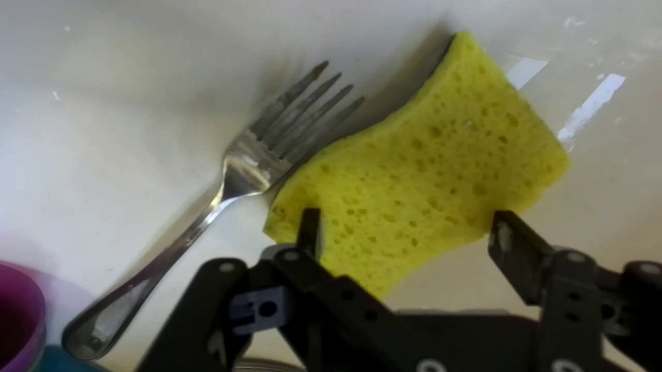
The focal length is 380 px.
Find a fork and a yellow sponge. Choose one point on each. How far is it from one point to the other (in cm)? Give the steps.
Fork: at (240, 176), depth ≈ 17.2 cm
Yellow sponge: at (414, 170), depth ≈ 15.6 cm
Difference in the image plane ≈ 7.5 cm
Depth difference = 17.2 - 15.6 = 1.6 cm
Total distance = √(difference in the image plane² + depth difference²) = √(7.5² + 1.6²) = 7.7 cm
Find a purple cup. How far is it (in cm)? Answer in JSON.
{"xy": [20, 310], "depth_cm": 18.6}
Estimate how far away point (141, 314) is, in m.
0.204
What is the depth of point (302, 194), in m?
0.160
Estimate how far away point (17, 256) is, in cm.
18.6
